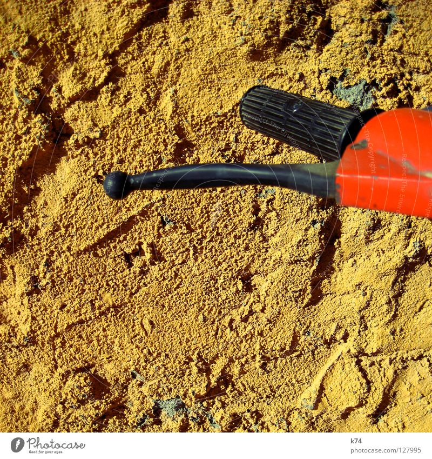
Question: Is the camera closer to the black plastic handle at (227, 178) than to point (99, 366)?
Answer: Yes

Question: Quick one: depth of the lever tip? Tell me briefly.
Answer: I'd estimate 412 mm.

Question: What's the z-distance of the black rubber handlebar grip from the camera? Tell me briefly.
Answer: Around 426 mm.

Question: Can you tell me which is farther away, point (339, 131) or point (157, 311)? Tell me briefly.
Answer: That's point (157, 311).

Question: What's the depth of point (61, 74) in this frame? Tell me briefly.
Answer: About 435 mm from the camera.

